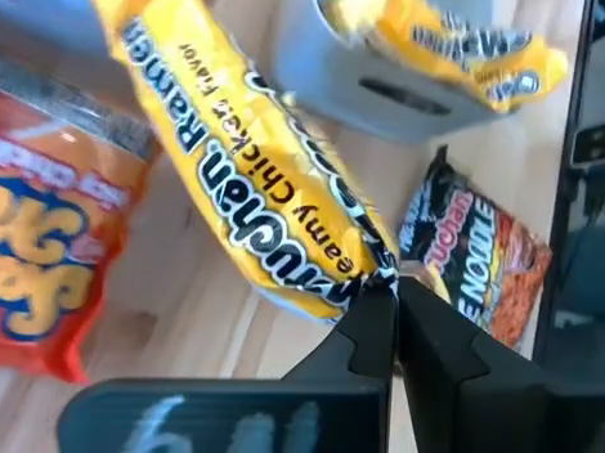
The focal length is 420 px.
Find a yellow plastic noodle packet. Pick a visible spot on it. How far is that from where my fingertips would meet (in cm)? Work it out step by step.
Where the fingertips would meet: at (399, 297), depth ≈ 11.0 cm
Yellow plastic noodle packet: at (296, 225), depth ≈ 9.2 cm
Ahead = object depth - fingertip depth = 9.2 - 11.0 = -1.8 cm
Right of the fingertips ≈ -2.4 cm
Down from the fingertips ≈ -1.9 cm
Straight-line distance = sqrt(ahead^2 + right^2 + down^2) = sqrt((-1.8)^2 + (-2.4)^2 + (-1.9)^2) = 3.6 cm
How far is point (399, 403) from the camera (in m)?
0.266
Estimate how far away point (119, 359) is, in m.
0.193
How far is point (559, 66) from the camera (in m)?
0.215
